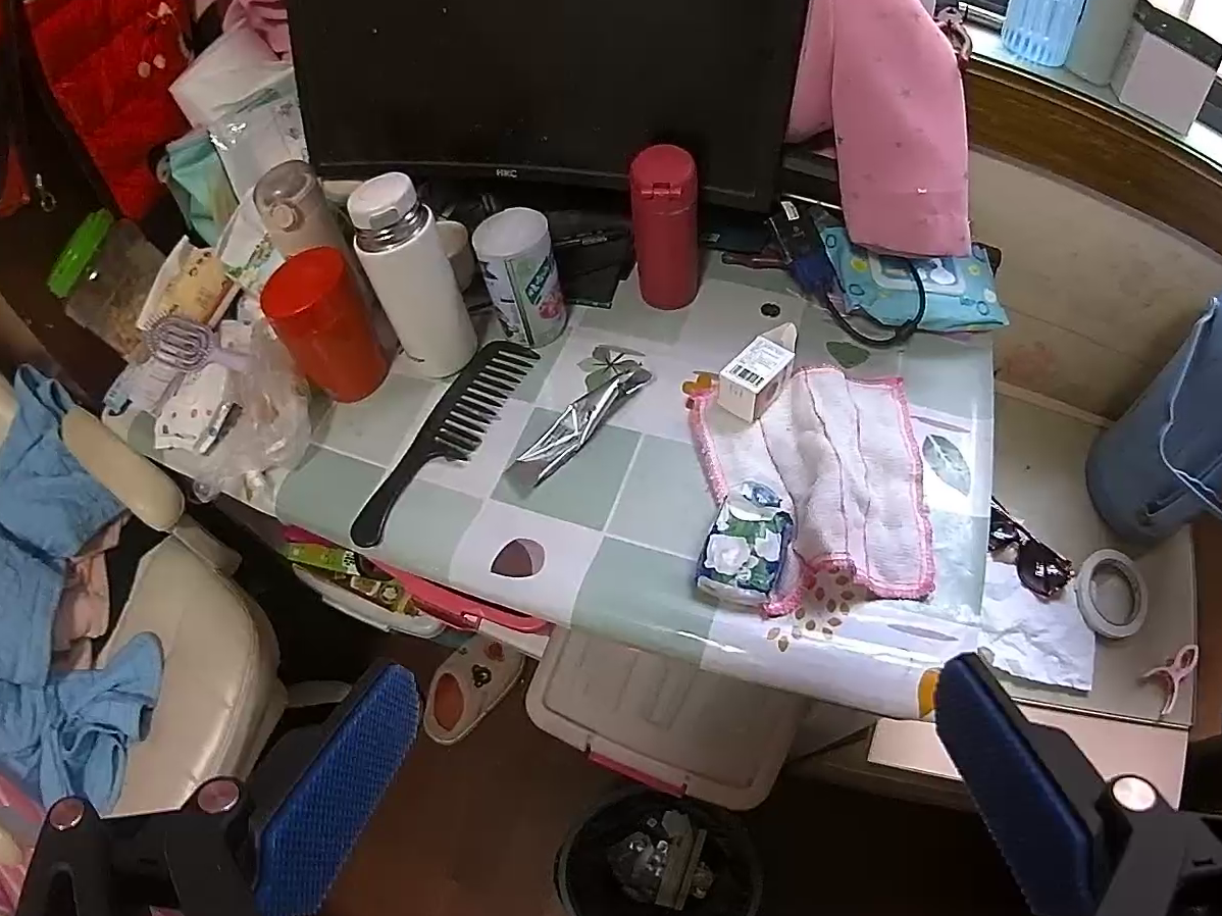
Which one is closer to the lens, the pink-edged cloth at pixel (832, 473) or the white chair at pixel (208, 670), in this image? Should be the pink-edged cloth.
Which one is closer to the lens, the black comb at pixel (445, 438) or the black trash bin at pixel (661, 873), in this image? Should be the black comb.
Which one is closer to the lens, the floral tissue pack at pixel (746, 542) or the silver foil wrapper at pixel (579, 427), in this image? Should be the floral tissue pack.
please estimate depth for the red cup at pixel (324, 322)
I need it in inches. Estimated at 18.0 in.
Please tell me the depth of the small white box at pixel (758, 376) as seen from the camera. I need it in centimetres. 49.9 cm.
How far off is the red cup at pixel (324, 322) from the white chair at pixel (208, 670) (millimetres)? Around 559 mm, point to point.
